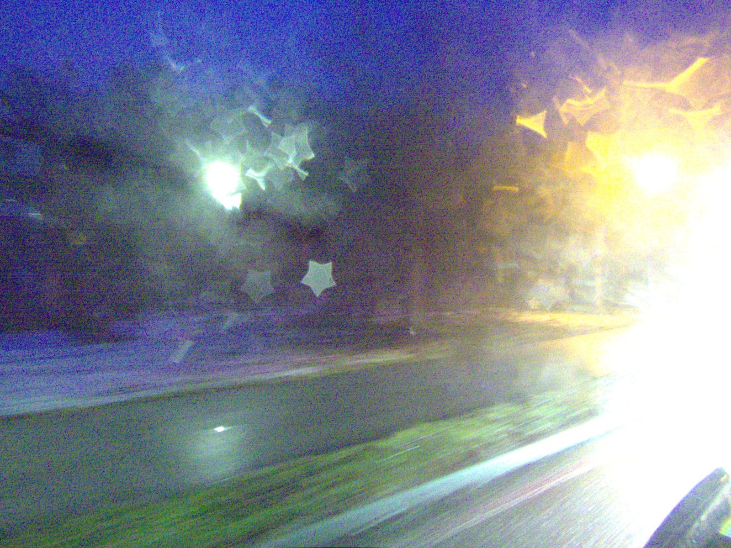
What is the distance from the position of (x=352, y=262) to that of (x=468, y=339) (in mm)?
9991

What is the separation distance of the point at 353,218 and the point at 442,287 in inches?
224

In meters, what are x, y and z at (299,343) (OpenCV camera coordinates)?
(-1.41, 1.42, 9.54)

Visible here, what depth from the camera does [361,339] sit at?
34.1 ft

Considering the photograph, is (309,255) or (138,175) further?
(138,175)

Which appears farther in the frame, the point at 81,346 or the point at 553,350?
the point at 81,346

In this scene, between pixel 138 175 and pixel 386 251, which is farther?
pixel 138 175

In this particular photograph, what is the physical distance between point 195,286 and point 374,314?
6623 millimetres

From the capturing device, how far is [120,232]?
18843 millimetres

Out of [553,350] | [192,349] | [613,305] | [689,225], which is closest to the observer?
[553,350]

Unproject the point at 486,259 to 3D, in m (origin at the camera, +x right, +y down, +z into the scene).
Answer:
(5.84, -0.70, 22.46)

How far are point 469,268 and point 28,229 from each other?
733 inches

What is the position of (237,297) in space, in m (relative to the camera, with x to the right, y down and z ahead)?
(-4.59, 0.80, 16.02)

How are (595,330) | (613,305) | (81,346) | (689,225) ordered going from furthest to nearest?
1. (689,225)
2. (613,305)
3. (595,330)
4. (81,346)

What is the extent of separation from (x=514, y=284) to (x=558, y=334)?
1081cm

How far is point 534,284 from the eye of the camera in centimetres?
2235

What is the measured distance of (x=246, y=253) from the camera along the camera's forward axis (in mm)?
17990

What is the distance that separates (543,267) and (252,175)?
95.6 feet

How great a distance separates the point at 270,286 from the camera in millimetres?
16673

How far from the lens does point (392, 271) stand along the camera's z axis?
1925 centimetres

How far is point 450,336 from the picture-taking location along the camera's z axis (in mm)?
10793

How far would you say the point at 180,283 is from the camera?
53.4 ft

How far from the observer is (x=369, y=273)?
1864 cm
